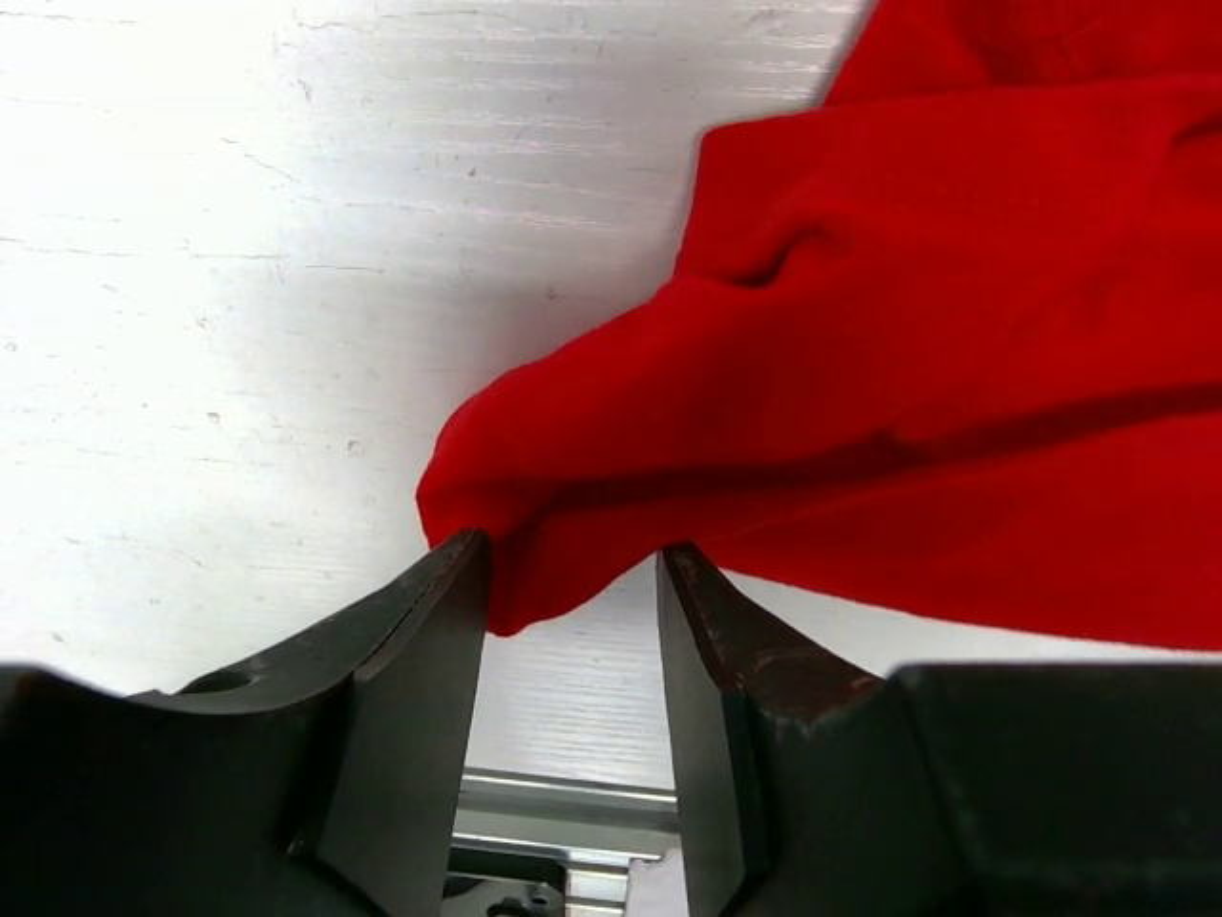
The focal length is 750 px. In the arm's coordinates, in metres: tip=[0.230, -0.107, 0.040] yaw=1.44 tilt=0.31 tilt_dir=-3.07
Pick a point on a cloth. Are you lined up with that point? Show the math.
Cloth: pixel (919, 383)
Going straight down, the gripper lands at: (569, 550)
Gap right in the picture ≈ 0.056 m
Gap up in the picture ≈ 0.044 m
Picture right, in the arm's axes = (cos(yaw), sin(yaw)) = (cos(1.44), sin(1.44)) = (0.130, 0.991)
Picture up, in the arm's axes = (-sin(yaw), cos(yaw)) = (-0.991, 0.130)
Move = gap right × picture right + gap up × picture up = 0.056 × (0.130, 0.991) + 0.044 × (-0.991, 0.130) = (-0.036, 0.061) m
New position = tip + move = (0.230, -0.107) + (-0.036, 0.061) = (0.194, -0.046) m
Distance to move = √((-0.036)² + 0.061²) = 0.071 m
Lined up (within 0.02 m)? 0.071 ≥ 0.02, so no
